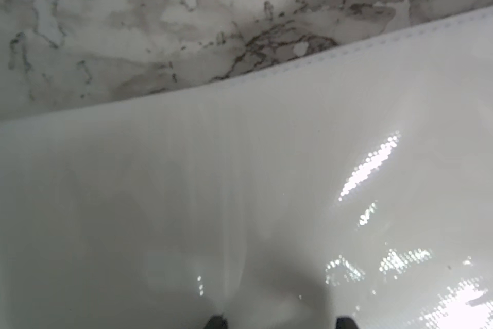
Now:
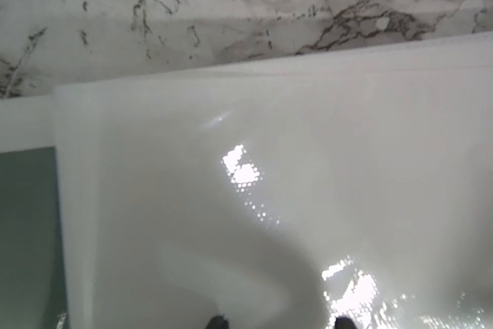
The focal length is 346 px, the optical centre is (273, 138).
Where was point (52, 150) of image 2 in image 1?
out of view
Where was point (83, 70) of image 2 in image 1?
out of view
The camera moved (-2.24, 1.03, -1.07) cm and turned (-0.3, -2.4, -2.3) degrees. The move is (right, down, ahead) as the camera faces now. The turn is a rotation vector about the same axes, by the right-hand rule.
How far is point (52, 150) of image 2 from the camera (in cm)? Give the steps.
Match in image 1: out of view, so can't triangulate
Depth by eye ≈ 9.9 cm
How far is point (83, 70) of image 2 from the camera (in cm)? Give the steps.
Match in image 1: out of view, so can't triangulate
Depth by eye ≈ 10.5 cm
